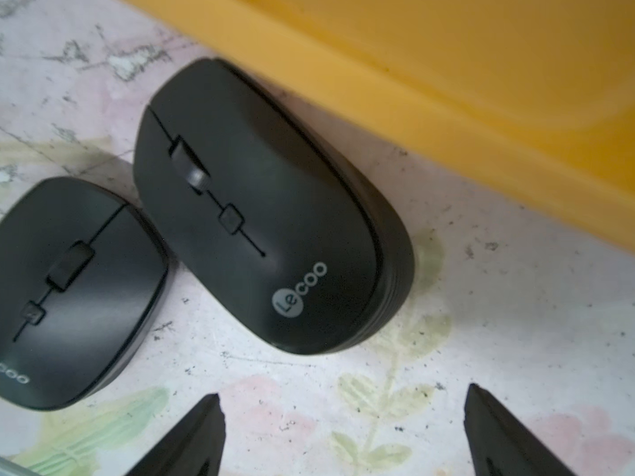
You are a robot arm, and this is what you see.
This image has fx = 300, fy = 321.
* **wrist image vertical delta from the gripper axis to the yellow plastic bin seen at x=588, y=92:** Up 8.5cm
* **gripper translation to the black mouse seen at x=280, y=225:** Left 1.9cm, up 5.3cm and forward 1.6cm
* **remaining fingertip advance to the yellow plastic bin:** 3.2cm
* **end effector lateral offset to the yellow plastic bin:** Right 7.0cm
